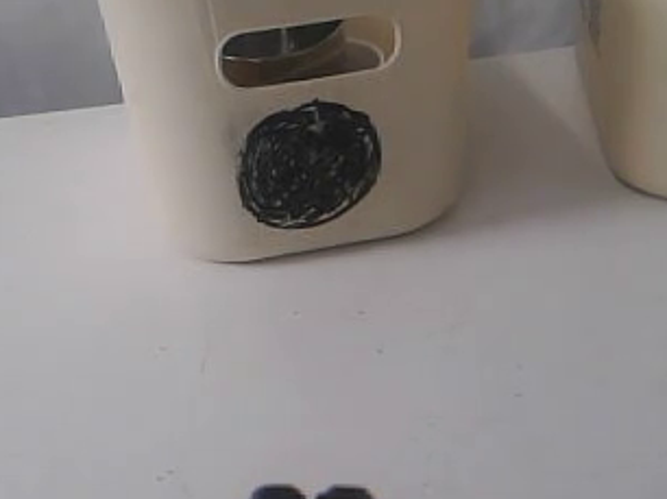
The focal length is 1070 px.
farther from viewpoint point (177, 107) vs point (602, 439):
point (177, 107)
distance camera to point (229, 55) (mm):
473
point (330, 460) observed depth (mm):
397
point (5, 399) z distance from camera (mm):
446
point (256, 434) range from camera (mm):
412
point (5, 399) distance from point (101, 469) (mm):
70
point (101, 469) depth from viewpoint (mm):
401
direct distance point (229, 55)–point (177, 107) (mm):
33
